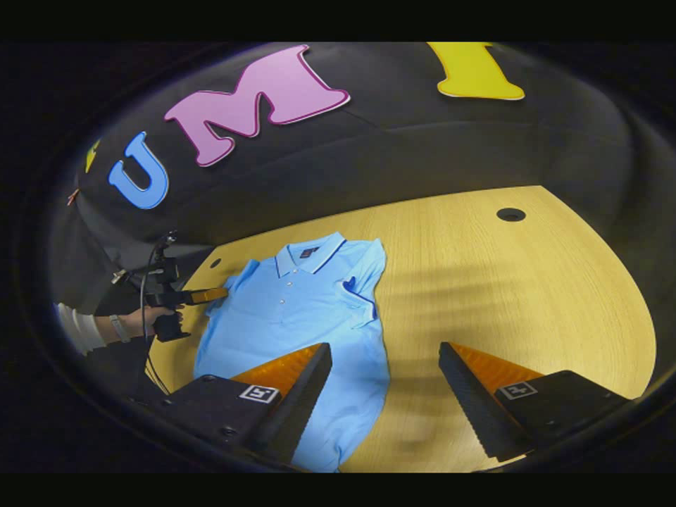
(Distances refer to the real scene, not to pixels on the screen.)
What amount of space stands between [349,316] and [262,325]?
17.8 cm

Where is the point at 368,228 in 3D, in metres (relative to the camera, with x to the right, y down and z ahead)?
(0.067, -0.063, 0.471)

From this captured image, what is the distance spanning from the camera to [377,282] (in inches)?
13.26

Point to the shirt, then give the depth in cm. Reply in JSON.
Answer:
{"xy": [289, 310], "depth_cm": 36.2}

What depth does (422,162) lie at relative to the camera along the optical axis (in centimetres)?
40.3

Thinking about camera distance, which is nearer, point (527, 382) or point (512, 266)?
point (527, 382)

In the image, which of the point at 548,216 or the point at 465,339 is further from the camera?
the point at 548,216

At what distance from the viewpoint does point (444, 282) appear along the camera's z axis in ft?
0.923

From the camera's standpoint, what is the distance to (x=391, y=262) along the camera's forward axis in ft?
1.180

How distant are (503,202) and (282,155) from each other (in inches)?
20.31

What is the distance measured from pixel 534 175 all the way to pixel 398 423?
2.261 feet

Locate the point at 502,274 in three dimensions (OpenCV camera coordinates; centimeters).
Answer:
(24.0, 3.1, 24.4)

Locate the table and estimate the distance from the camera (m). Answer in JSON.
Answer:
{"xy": [528, 296], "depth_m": 0.196}

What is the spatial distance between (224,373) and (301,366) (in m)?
0.340

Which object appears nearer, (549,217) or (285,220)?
(549,217)

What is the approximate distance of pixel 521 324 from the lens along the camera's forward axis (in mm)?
174

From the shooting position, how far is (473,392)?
0.061m

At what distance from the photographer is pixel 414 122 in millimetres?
310

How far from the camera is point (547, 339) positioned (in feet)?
0.446
